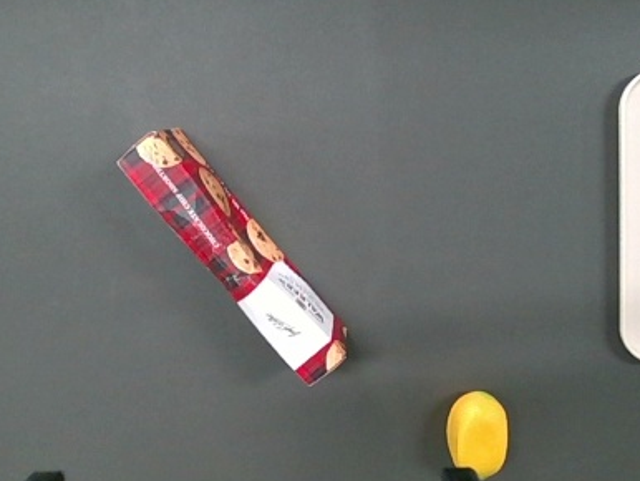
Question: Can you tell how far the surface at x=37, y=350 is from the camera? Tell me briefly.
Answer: Roughly 59.0 cm.

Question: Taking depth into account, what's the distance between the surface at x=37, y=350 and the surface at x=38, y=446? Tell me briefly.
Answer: Around 9.6 cm, point to point.

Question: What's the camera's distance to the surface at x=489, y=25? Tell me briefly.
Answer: The depth is 56.8 cm.

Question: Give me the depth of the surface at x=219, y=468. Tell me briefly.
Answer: 60.7 cm or so.

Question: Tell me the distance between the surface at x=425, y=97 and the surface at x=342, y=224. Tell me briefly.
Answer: Approximately 13.3 cm.

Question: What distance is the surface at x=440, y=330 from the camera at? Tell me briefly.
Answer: About 59.8 cm from the camera.

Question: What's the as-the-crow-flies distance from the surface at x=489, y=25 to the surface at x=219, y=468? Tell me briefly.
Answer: About 47.4 cm, straight-line.

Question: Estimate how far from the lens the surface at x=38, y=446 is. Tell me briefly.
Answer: Approximately 60.0 cm.

